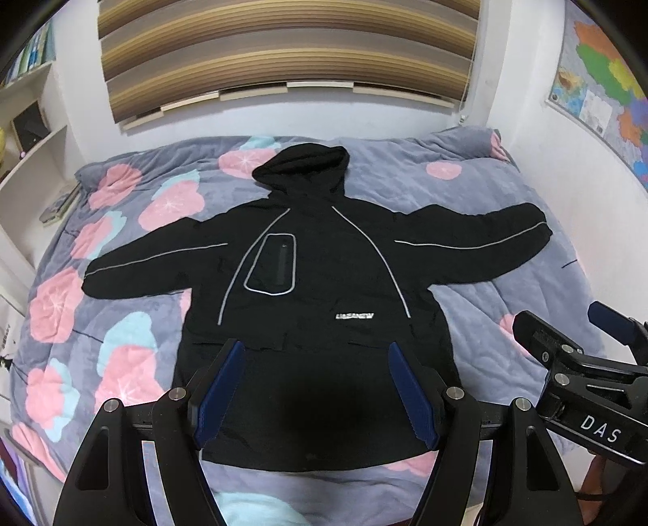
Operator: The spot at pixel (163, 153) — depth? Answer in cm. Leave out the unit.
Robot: 77.2
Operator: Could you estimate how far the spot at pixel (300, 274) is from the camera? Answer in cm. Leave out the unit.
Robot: 54.0
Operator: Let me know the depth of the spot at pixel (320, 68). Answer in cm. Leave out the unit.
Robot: 62.0
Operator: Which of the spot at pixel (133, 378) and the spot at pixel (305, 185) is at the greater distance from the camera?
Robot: spot at pixel (305, 185)
